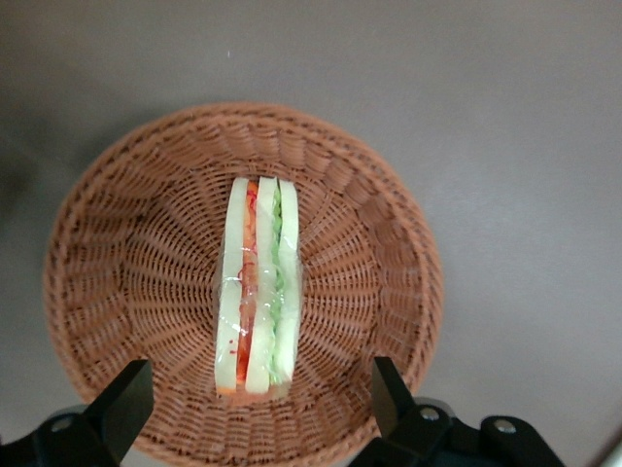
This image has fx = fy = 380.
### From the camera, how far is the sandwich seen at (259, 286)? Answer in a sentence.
It's about 23.5 cm away.

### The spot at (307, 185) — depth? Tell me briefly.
30.1 cm.

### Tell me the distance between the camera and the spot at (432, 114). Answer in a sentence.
It's roughly 30.8 cm from the lens.

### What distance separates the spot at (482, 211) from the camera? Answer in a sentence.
It's roughly 32.3 cm from the lens.

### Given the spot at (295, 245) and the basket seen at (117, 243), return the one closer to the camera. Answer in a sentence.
The closer one is the spot at (295, 245).

